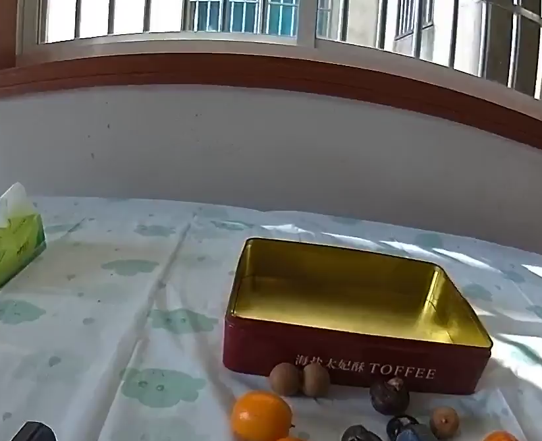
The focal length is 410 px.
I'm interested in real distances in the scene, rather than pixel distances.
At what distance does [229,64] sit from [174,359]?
622 millimetres

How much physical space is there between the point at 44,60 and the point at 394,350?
3.272ft

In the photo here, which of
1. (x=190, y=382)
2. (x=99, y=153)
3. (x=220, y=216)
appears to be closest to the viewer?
(x=190, y=382)

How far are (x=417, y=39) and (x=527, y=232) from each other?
551mm

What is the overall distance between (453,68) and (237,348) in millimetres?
857

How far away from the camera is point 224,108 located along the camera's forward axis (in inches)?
31.42

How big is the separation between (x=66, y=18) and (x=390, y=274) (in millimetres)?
1047

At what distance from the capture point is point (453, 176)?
0.823m

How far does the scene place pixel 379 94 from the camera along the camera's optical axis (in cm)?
77.5

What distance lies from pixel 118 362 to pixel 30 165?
2.387 feet

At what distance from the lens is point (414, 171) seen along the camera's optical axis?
2.703 feet

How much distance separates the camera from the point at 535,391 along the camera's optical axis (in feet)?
1.046

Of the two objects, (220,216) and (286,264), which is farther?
(220,216)

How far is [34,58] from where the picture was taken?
84.9cm

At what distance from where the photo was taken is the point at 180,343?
1.098 ft

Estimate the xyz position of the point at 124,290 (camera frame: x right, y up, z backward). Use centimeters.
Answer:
(-15.8, -7.2, -41.2)

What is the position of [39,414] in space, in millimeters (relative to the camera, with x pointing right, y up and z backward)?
(-165, -133, -230)

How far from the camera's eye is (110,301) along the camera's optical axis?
1.270ft

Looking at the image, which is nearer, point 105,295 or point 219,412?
point 219,412

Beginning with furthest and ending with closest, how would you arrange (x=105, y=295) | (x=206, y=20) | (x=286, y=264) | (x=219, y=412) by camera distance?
1. (x=206, y=20)
2. (x=286, y=264)
3. (x=105, y=295)
4. (x=219, y=412)

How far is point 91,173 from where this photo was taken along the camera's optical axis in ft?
2.737

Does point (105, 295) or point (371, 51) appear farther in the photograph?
point (371, 51)

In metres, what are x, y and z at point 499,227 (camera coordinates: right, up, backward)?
(0.537, 0.009, -0.849)
